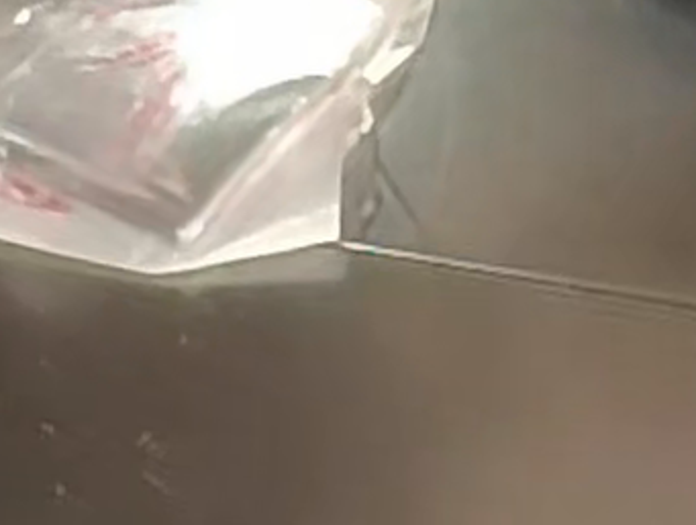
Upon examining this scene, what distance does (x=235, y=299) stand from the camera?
67.9cm

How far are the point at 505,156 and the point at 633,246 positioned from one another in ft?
0.319

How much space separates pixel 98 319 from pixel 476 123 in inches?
8.44

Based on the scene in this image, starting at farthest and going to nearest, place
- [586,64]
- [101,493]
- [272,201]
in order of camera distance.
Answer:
[586,64], [272,201], [101,493]

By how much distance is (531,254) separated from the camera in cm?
68.2

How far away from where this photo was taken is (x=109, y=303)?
68.3 centimetres

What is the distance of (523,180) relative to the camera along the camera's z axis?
0.724 meters

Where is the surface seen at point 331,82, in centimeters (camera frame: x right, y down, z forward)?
(-0.8, -8.8, 74.5)

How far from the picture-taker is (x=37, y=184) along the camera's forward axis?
711mm

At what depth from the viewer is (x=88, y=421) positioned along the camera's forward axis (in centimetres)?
64.6

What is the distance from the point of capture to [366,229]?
2.332 feet

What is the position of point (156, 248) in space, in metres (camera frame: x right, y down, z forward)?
(-0.088, -0.007, 0.696)

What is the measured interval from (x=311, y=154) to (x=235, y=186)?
3.8 centimetres

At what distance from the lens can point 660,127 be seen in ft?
2.398

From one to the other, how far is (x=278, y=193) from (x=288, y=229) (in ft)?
0.072

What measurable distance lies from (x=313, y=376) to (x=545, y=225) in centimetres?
13.3

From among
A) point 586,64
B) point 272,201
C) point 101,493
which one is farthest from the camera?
point 586,64

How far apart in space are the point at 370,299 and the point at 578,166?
0.131 metres

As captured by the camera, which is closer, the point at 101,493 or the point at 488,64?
the point at 101,493

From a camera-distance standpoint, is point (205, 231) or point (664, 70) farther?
point (664, 70)

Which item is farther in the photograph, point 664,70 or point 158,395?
point 664,70

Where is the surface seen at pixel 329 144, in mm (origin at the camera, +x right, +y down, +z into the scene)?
(-9, -55, 709)

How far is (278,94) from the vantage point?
2.461ft
